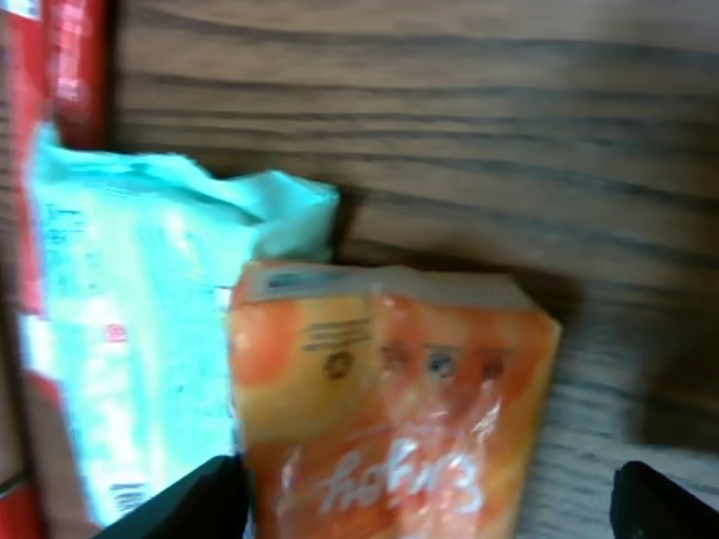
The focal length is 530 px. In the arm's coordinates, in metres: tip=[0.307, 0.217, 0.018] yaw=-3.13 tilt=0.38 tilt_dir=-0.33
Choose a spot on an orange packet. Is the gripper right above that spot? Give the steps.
Orange packet: at (392, 358)
Where the gripper would land: (432, 486)
Offset right in the picture ≈ -0.006 m
Offset up in the picture ≈ 0.026 m
Picture right, in the arm's axes = (cos(yaw), sin(yaw)) = (cos(-3.13), sin(-3.13)) = (-1.000, -0.012)
Picture up, in the arm's axes = (-sin(yaw), cos(yaw)) = (0.012, -1.000)
Move = offset right × picture right + offset up × picture up = -0.006 × (-1.000, -0.012) + 0.026 × (0.012, -1.000) = (0.006, -0.026) m
New position = tip + move = (0.307, 0.217) + (0.006, -0.026) = (0.313, 0.191) m
Distance to move = √(0.006² + (-0.026)²) = 0.027 m
Lined up (within 0.02 m)? 0.027 ≥ 0.02, so no
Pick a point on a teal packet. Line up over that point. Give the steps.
Teal packet: at (152, 229)
Where the gripper would land: (432, 486)
Offset right in the picture ≈ -0.060 m
Offset up in the picture ≈ 0.042 m
Picture right, in the arm's axes = (cos(yaw), sin(yaw)) = (cos(-3.13), sin(-3.13)) = (-1.000, -0.012)
Picture up, in the arm's axes = (-sin(yaw), cos(yaw)) = (0.012, -1.000)
Move = offset right × picture right + offset up × picture up = -0.060 × (-1.000, -0.012) + 0.042 × (0.012, -1.000) = (0.061, -0.041) m
New position = tip + move = (0.307, 0.217) + (0.061, -0.041) = (0.368, 0.176) m
Distance to move = √(0.061² + (-0.041)²) = 0.073 m
Lined up before the move (within 0.02 m)? 0.073 ≥ 0.02, so no
